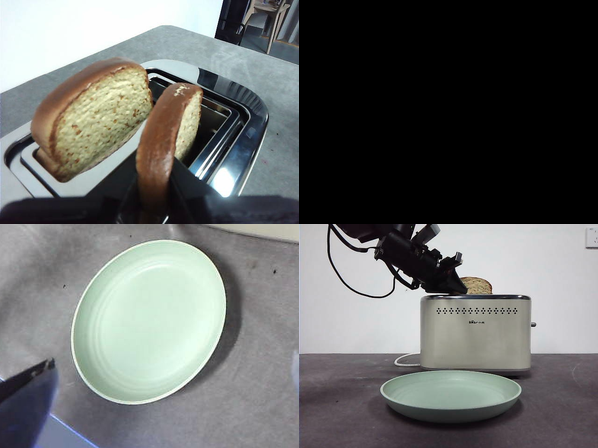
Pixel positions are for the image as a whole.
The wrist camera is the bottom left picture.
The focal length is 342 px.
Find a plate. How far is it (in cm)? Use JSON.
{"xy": [150, 319], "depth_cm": 41.0}
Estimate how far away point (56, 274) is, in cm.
51.7
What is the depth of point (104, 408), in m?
0.396
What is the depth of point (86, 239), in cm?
52.3
